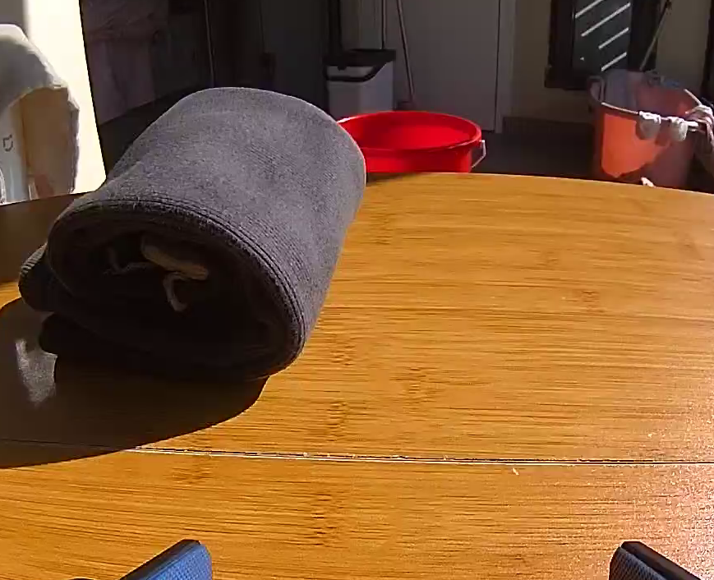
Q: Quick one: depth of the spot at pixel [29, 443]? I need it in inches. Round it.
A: Approximately 8 inches.
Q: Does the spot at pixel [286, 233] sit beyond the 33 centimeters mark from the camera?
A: No
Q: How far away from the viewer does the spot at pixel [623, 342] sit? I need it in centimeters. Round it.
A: Close to 24 centimeters.
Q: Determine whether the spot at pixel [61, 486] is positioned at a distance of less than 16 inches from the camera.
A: Yes
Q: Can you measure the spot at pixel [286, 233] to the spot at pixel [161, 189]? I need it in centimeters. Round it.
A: Straight line: 5 centimeters.
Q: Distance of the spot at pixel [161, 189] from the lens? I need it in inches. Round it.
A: Looks like 8 inches.
